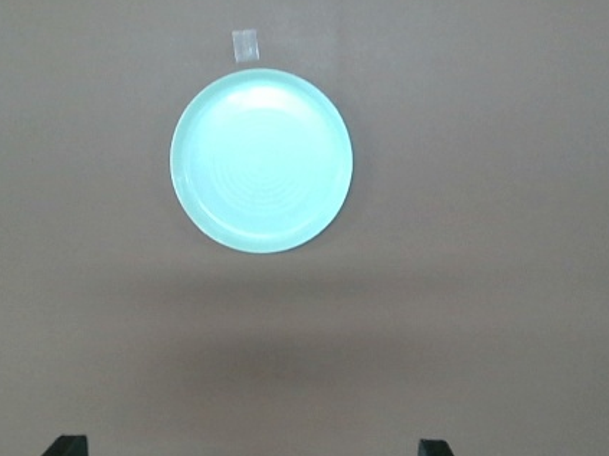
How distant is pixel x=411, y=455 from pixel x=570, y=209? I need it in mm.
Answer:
around 321 millimetres
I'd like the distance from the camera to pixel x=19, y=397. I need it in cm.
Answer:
around 61.4 centimetres
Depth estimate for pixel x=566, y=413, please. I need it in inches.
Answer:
around 24.5 inches
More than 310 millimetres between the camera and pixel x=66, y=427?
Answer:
yes
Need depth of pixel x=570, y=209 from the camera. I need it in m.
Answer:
around 0.590 metres
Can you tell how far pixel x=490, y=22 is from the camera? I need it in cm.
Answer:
around 56.3 centimetres
